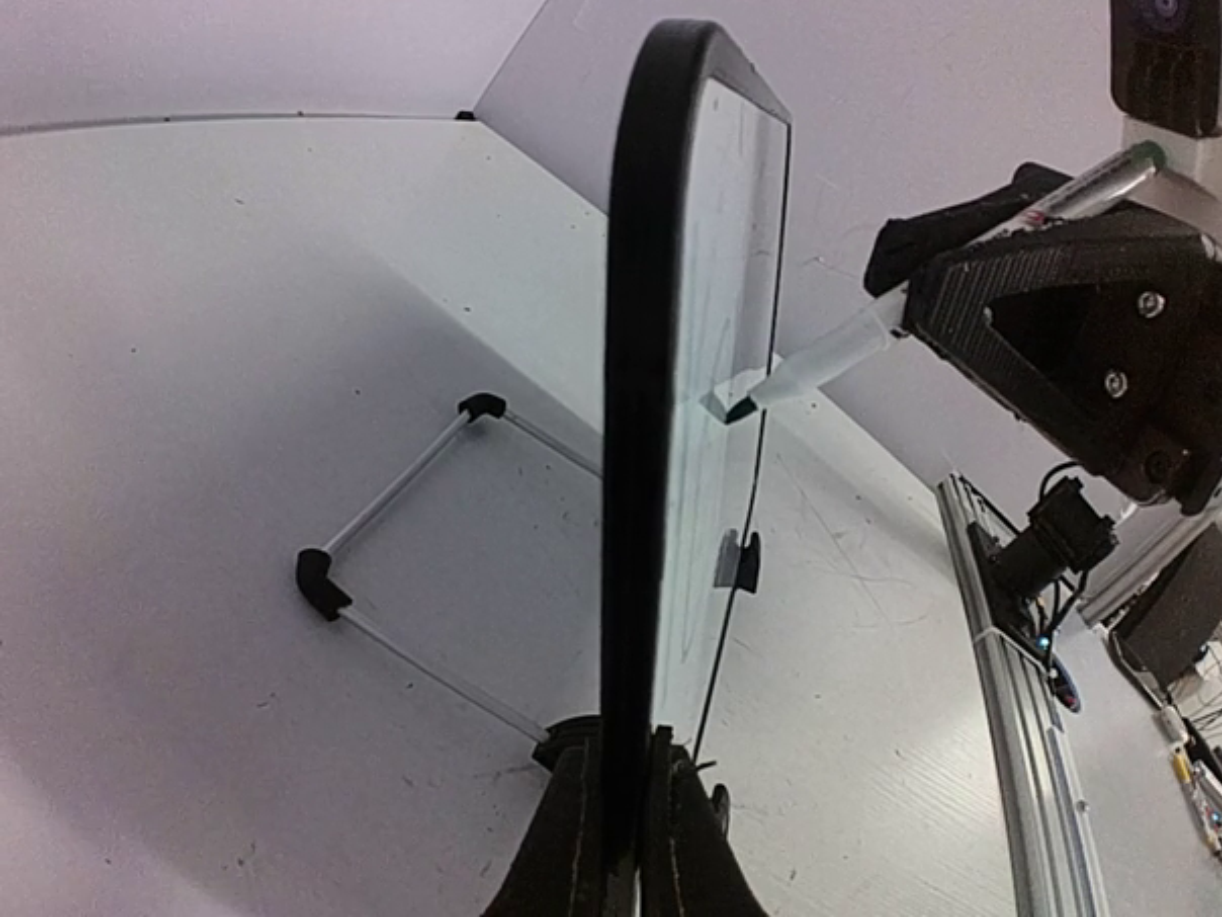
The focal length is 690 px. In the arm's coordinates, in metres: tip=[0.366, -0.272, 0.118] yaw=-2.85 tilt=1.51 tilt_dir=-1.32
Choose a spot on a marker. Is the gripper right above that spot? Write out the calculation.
Marker: pixel (1103, 187)
Where the gripper would land: below the image
Error right in the image ≈ 0.053 m
Error up in the image ≈ 0.085 m
Image right, in the arm's axes = (cos(yaw), sin(yaw)) = (cos(-2.85), sin(-2.85)) = (-0.958, -0.287)
Image up, in the arm's axes = (-sin(yaw), cos(yaw)) = (0.287, -0.958)
Move = error right × image right + error up × image up = 0.053 × (-0.958, -0.287) + 0.085 × (0.287, -0.958) = (-0.026, -0.097) m
Target = tip + move = (0.366, -0.272) + (-0.026, -0.097) = (0.340, -0.369) m
Length of the move = √((-0.026)² + (-0.097)²) = 0.100 m
Lined up (within 0.02 m)? 0.100 ≥ 0.02, so no
